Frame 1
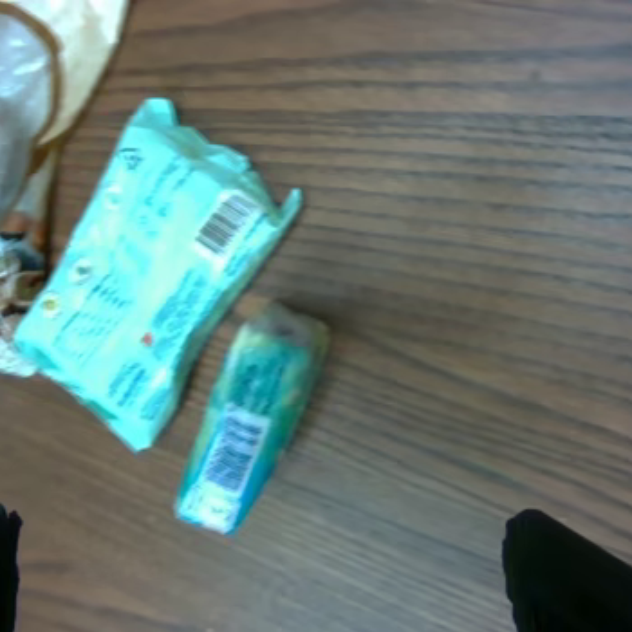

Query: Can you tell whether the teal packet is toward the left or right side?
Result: left
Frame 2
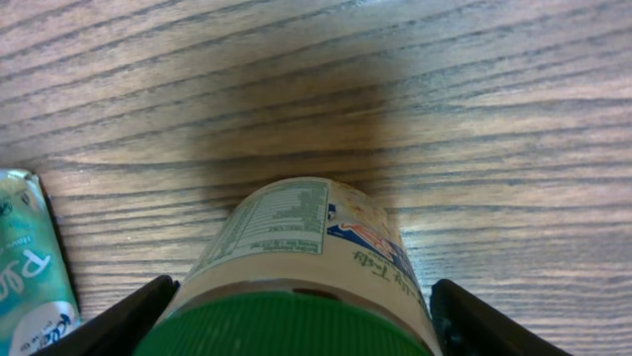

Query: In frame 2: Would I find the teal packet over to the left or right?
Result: left
